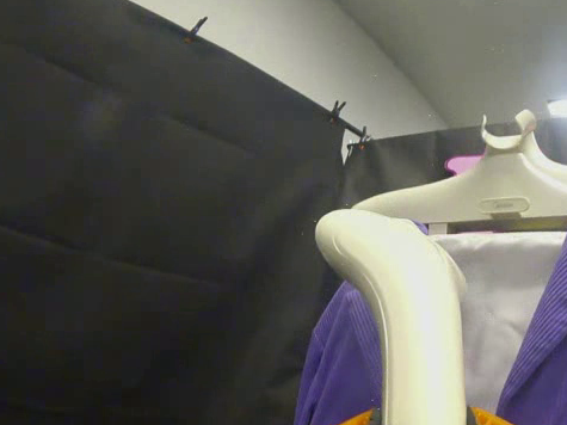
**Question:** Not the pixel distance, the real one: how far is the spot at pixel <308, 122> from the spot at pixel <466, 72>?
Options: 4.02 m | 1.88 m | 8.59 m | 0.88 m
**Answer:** 1.88 m

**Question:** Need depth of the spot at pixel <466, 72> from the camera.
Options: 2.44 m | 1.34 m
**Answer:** 2.44 m

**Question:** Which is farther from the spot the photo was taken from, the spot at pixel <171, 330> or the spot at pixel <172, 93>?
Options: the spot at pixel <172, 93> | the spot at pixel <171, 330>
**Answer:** the spot at pixel <172, 93>

